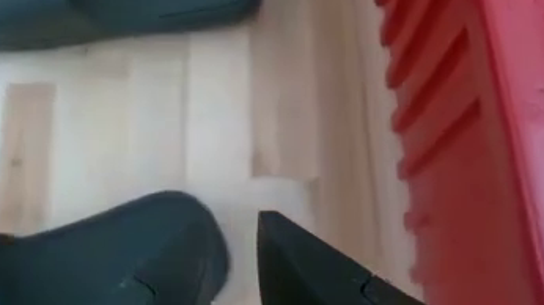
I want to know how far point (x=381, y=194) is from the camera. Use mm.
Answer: 342 mm
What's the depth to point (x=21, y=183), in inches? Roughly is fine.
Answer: 13 in
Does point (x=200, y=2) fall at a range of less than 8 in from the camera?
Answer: No
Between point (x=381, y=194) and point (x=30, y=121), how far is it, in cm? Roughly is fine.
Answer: 24 cm
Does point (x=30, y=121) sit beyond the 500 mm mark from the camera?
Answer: No
